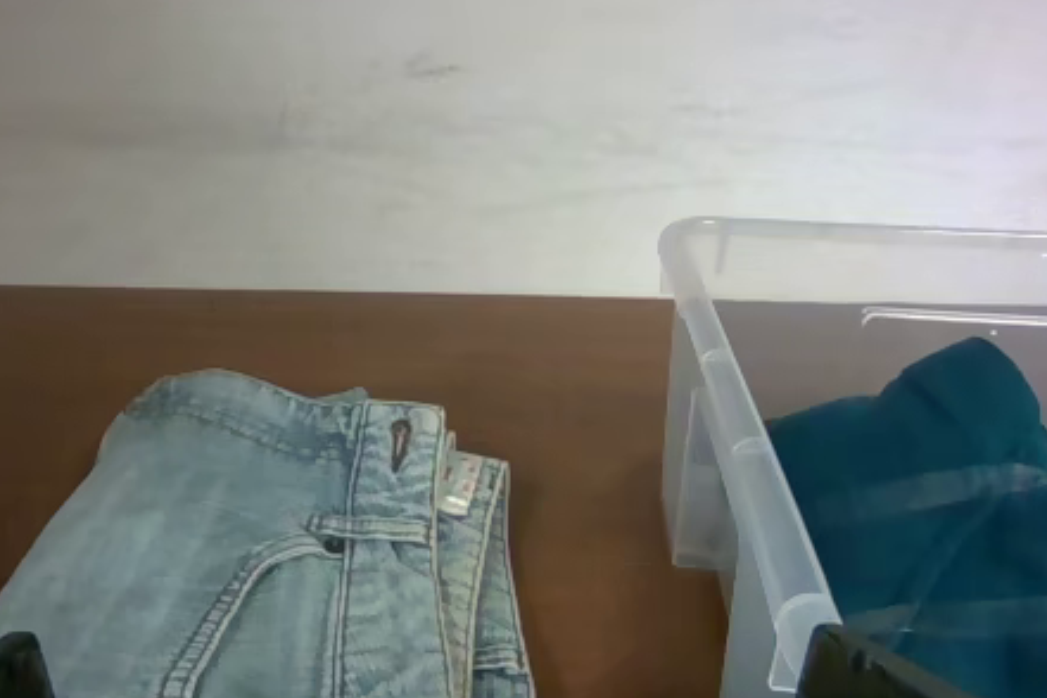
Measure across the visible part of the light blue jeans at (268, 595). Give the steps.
Real size ~ 19.7 cm
Opposite edges: (1, 593), (514, 597)
Apparent size = sqrt((514 - 1)**2 + (597 - 593)**2) = 513 px
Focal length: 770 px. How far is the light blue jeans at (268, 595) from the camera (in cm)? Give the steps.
Depth = focal length * real size / apparent size = 770 * 19.7 / 513 = 29.6 cm
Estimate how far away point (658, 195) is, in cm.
58.4
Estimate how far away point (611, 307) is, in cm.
61.2
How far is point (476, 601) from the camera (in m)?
0.303
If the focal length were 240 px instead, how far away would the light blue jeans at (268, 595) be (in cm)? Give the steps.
Depth = focal length * real size / apparent size = 240 * 19.7 / 513 = 9.2 cm
